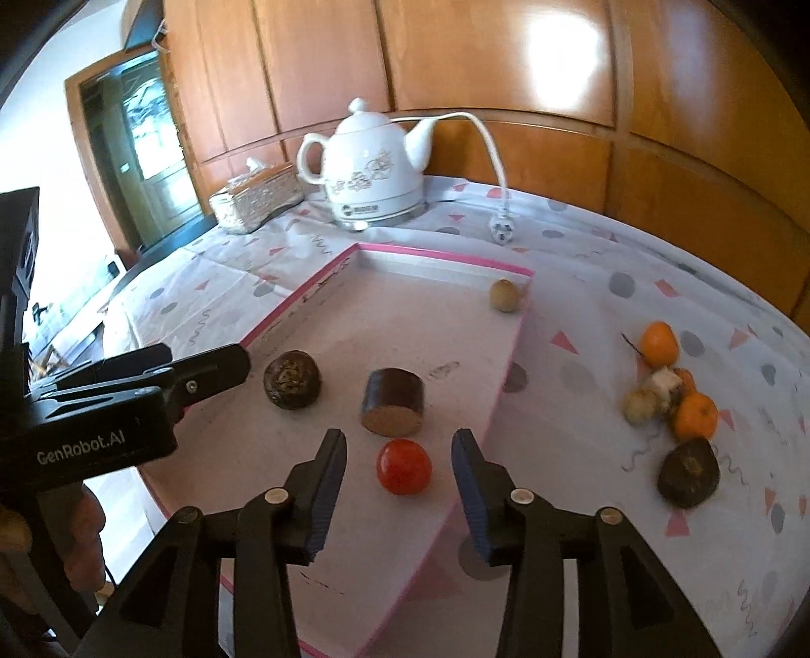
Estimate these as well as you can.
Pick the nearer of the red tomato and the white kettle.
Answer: The red tomato.
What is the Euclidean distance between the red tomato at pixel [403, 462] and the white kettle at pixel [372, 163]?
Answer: About 36.7 centimeters.
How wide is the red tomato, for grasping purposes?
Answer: About 2.7 centimeters.
